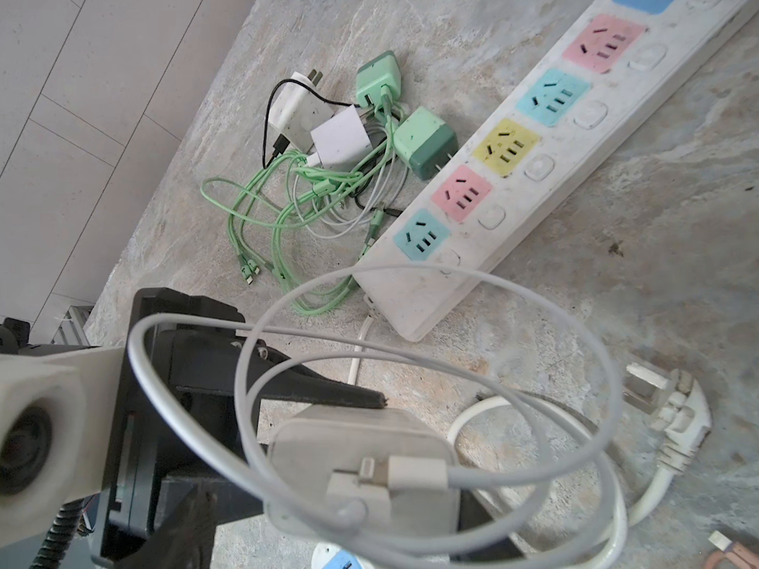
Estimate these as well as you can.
In the gripper's frame, the multi-coloured power strip at pixel (670, 10) sits relative to its pointing line, up or down, at 14.0cm up.
From the wrist cam's viewpoint, getting the tool on the white charger block at pixel (340, 137) means going up.
The horizontal offset in the image from the tool tip to the white charger block at pixel (340, 137) is 1.8cm to the right.
Measured along the approach axis, the fingertips are short of the multi-coloured power strip at pixel (670, 10) by 21.7cm.
The plug at pixel (677, 407) lies ahead of the gripper tips, along the gripper axis, by 7.8cm.
To center on the plug at pixel (677, 407), the arm must translate right.
